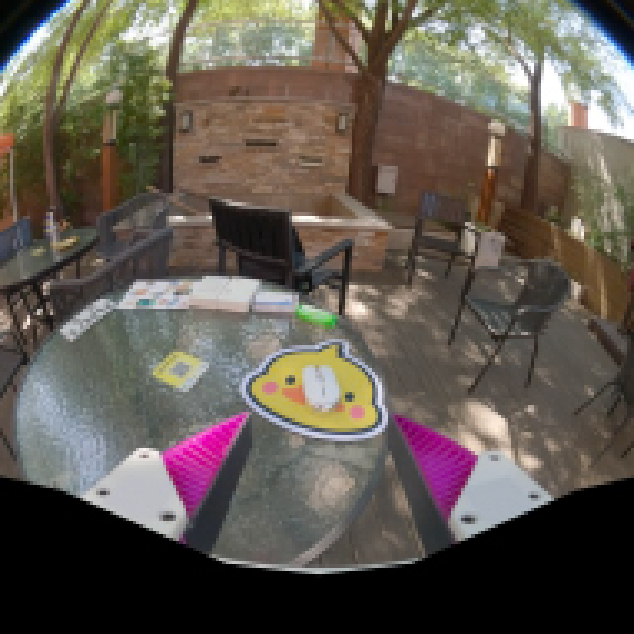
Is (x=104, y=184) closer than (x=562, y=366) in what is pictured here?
No

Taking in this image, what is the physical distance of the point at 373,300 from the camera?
2290mm

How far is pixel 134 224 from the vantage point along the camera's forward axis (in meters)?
2.036

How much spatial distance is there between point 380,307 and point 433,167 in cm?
347.8

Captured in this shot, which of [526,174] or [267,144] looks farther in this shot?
[526,174]

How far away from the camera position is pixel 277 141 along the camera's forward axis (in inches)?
138.54

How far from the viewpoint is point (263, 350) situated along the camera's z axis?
562mm

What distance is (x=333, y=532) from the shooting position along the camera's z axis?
27.9 cm

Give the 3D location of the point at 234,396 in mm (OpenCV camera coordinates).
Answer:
(-137, 132, 455)

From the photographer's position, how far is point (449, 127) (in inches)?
148.46

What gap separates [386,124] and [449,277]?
273.8 centimetres

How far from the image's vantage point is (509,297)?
8.830ft

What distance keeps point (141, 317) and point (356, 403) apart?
524mm

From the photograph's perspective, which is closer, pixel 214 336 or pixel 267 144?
pixel 214 336

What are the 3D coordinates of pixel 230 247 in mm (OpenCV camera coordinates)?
(-409, -329, 1307)

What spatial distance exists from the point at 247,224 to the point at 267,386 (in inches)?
33.68

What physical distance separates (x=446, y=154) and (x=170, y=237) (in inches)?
189.47

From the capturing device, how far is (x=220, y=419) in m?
0.411

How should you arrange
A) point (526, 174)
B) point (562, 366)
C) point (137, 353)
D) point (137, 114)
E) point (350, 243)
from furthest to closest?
point (526, 174), point (137, 114), point (562, 366), point (350, 243), point (137, 353)

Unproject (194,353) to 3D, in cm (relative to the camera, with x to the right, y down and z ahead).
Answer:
(-24.0, 7.2, 53.0)

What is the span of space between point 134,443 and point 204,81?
4612mm

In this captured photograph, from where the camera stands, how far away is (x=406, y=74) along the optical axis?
317.5 cm

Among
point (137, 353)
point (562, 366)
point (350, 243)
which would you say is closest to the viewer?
point (137, 353)
